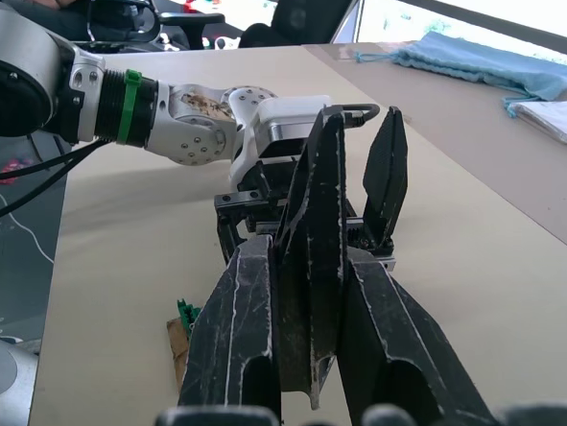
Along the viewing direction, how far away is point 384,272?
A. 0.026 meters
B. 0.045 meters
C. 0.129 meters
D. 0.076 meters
D. 0.076 meters
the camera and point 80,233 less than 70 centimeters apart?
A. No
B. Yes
B. Yes
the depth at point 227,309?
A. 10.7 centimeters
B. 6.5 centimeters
B. 6.5 centimeters
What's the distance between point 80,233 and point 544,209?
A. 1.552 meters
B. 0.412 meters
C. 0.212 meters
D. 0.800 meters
B. 0.412 meters
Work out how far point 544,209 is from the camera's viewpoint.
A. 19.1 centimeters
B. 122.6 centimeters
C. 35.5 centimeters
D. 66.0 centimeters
C. 35.5 centimeters
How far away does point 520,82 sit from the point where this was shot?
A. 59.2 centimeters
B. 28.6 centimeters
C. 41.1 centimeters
A. 59.2 centimeters
